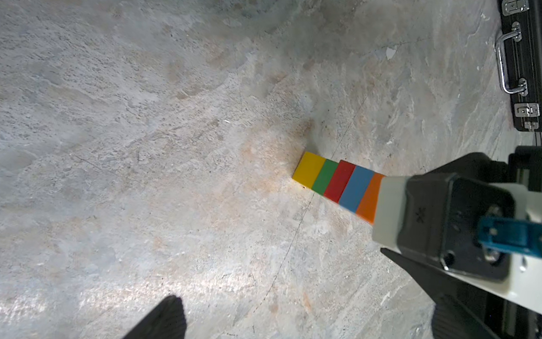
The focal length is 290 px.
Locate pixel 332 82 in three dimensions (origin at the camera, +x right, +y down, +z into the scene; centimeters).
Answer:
(7.1, -9.4, 32.1)

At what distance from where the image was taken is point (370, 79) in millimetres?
349

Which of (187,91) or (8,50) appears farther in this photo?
(187,91)

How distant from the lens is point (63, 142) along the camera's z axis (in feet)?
0.718

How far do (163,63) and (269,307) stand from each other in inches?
9.48

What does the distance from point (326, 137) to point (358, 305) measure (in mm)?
211

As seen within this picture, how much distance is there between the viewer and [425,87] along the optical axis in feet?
1.326

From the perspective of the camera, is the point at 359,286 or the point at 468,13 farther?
the point at 468,13

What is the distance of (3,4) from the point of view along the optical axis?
195mm

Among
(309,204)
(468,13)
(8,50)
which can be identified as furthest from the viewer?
(468,13)

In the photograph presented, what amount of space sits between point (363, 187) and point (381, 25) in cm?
24.7

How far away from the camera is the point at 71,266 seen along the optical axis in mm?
232

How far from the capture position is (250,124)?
11.07 inches

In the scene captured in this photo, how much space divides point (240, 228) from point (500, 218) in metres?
0.222

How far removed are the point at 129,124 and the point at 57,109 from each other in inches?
1.68

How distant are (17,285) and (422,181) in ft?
0.842

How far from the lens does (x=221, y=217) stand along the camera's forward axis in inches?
11.01

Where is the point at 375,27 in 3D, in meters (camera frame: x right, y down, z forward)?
(0.133, -0.170, 0.343)

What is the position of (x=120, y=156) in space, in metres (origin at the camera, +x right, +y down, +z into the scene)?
(-0.111, -0.011, 0.236)

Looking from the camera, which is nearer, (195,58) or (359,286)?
(195,58)

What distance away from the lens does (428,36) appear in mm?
396

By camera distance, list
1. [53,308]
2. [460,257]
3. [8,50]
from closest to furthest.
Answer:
[460,257], [8,50], [53,308]

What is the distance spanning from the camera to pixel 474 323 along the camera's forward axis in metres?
0.075
